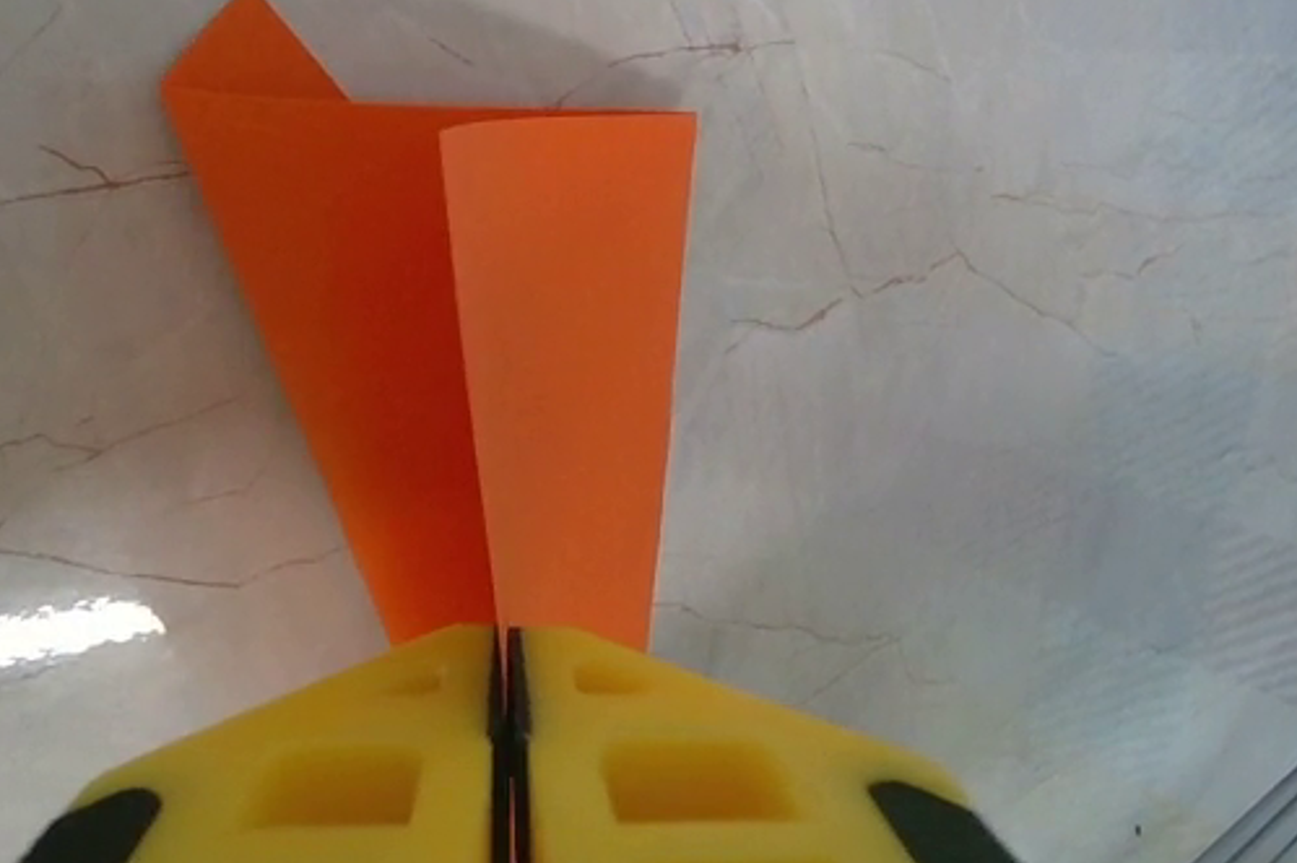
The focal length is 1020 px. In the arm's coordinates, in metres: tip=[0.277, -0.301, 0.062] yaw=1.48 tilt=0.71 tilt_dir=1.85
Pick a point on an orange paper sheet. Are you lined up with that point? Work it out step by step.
Orange paper sheet: pixel (458, 274)
Spot straight below the gripper: (284, 519)
Error right in the picture ≈ 0.018 m
Error up in the picture ≈ 0.031 m
Picture right, in the arm's axes = (cos(yaw), sin(yaw)) = (cos(1.48), sin(1.48)) = (0.091, 0.996)
Picture up, in the arm's axes = (-sin(yaw), cos(yaw)) = (-0.996, 0.091)
Move = error right × picture right + error up × picture up = 0.018 × (0.091, 0.996) + 0.031 × (-0.996, 0.091) = (-0.029, 0.021) m
Goal = tip + move = (0.277, -0.301) + (-0.029, 0.021) = (0.248, -0.280) m
Length of the move = √((-0.029)² + 0.021²) = 0.036 m
Lined up (within 0.02 m)? 0.036 ≥ 0.02, so no
